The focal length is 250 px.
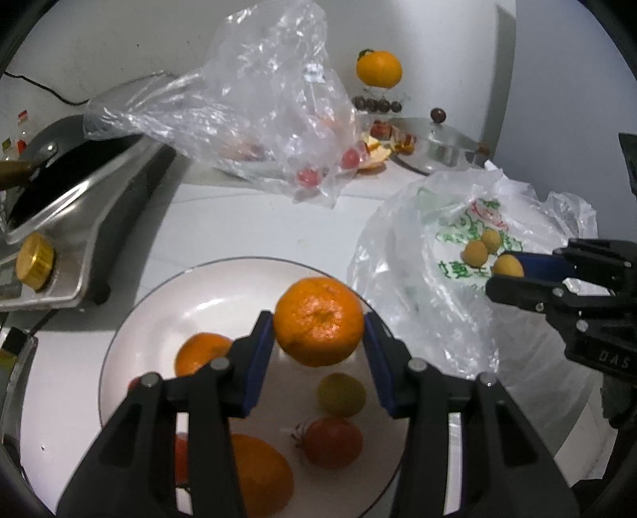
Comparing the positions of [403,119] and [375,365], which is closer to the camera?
[375,365]

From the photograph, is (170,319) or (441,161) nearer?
(170,319)

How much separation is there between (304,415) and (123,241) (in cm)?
25.4

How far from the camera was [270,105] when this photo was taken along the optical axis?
230 mm

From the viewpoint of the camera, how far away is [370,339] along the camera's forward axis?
101 mm

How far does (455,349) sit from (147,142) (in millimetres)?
373

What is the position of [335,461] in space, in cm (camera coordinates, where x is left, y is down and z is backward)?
(-0.8, 9.2, -8.1)

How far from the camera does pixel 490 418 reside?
0.046 metres

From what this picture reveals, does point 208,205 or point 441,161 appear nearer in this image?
point 208,205

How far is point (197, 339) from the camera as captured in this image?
0.108m

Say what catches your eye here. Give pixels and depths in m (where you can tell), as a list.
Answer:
- red tomato [333,441]: 0.086 m
- orange tangerine [319,321]: 0.103 m
- white plate [131,319]: 0.121 m
- clear bag [259,120]
- yellow-green fruit [341,395]: 0.107 m

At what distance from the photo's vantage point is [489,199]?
219mm

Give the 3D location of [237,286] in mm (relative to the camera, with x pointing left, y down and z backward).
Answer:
(54, 19, -159)

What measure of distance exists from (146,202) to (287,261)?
0.835 ft

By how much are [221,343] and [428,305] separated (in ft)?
0.404

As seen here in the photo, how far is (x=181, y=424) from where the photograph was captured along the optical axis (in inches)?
3.93

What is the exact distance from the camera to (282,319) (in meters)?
0.108

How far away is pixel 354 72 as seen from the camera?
1.509 feet
